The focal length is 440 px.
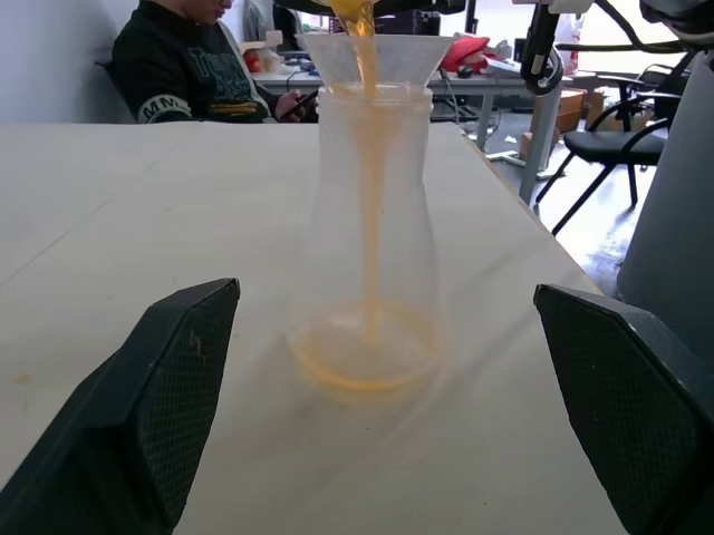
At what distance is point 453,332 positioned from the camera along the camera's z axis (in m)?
0.25

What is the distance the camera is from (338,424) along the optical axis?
0.19 meters

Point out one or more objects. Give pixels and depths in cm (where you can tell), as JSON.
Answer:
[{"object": "person", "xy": [191, 67], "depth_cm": 100.7}, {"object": "clear funnel", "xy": [374, 57]}, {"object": "frosted bottle", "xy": [374, 223]}]

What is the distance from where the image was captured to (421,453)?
0.18 m

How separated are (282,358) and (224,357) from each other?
0.451ft

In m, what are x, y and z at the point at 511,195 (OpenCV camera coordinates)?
(0.159, -0.075, 0.451)

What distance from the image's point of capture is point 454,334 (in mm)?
249

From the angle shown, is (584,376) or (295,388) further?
(295,388)

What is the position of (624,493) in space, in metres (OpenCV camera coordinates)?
(0.043, 0.037, 0.070)

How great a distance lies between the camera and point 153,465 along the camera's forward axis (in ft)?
0.20

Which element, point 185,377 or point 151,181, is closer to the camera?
point 185,377

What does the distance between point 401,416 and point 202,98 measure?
1044mm

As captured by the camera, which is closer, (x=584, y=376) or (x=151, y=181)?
(x=584, y=376)

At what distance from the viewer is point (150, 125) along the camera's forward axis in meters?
0.72

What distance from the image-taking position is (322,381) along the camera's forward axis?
0.21 meters

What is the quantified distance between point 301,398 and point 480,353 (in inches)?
3.85

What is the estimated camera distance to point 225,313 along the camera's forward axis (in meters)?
0.09

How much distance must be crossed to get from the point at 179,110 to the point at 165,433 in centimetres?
101.0
